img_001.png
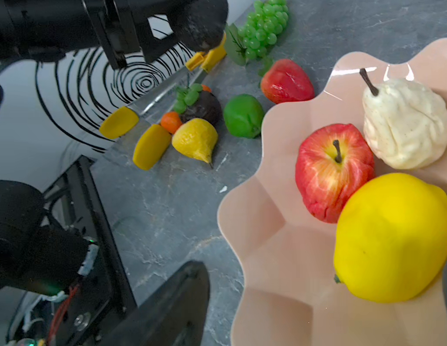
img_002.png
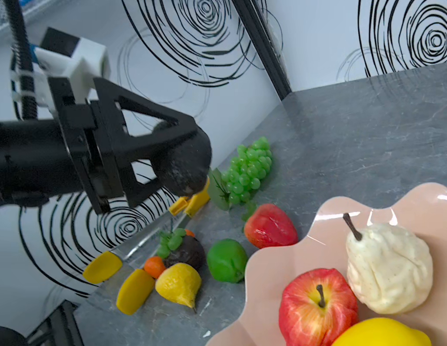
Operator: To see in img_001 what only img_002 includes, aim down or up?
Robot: up
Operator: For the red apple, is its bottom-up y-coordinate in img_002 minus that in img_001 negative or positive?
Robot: negative
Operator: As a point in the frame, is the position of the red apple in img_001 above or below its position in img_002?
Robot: above
